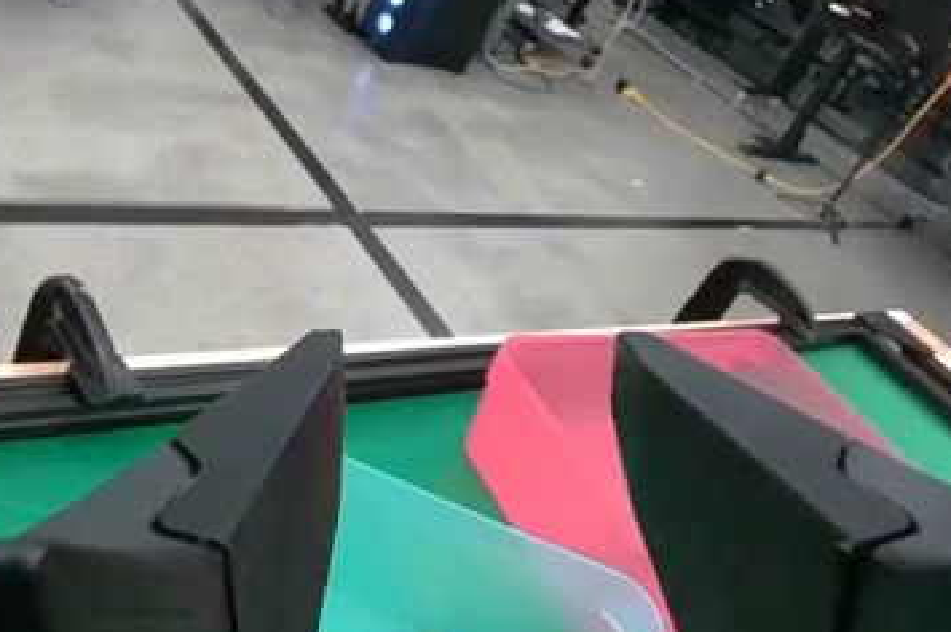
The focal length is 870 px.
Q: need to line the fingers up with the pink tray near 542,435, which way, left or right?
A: right
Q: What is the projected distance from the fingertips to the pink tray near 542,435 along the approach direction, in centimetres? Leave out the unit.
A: 26.6
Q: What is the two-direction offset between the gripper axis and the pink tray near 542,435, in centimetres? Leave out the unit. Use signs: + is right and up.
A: [5.8, -18.8]
